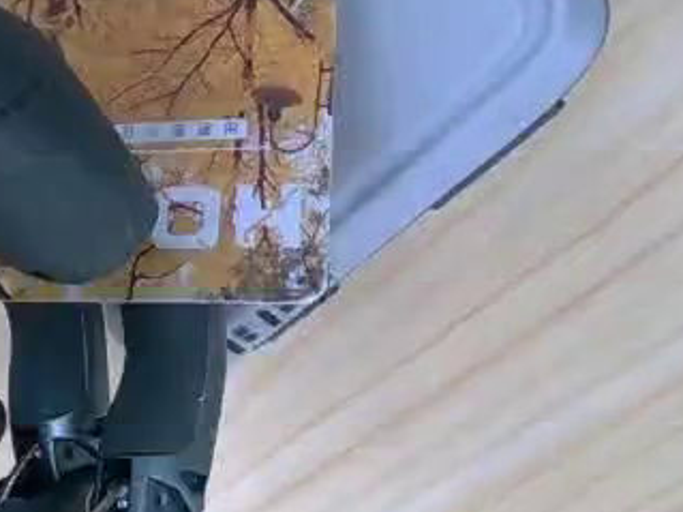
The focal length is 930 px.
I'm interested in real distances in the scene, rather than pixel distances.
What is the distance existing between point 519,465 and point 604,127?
58 mm

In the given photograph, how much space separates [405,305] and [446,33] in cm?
4.7

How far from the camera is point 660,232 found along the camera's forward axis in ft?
0.526

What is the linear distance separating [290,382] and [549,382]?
0.043m

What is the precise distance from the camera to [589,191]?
16.0cm

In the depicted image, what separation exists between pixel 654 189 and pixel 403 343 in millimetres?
44

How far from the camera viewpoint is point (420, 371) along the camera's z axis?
6.48 inches

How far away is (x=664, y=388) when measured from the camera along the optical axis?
0.545 ft

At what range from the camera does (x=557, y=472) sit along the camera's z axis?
169 mm

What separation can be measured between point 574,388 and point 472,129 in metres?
0.053

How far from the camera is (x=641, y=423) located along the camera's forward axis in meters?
0.167

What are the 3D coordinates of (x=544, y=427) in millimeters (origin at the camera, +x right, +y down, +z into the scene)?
(34, 30, 167)

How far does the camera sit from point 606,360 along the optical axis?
0.165 m

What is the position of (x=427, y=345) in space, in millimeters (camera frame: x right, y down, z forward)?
(14, 15, 163)

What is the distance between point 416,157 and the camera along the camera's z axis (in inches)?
5.45

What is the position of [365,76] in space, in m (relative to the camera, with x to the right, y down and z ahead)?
(0.002, -0.024, 0.135)

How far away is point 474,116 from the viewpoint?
13.7 centimetres
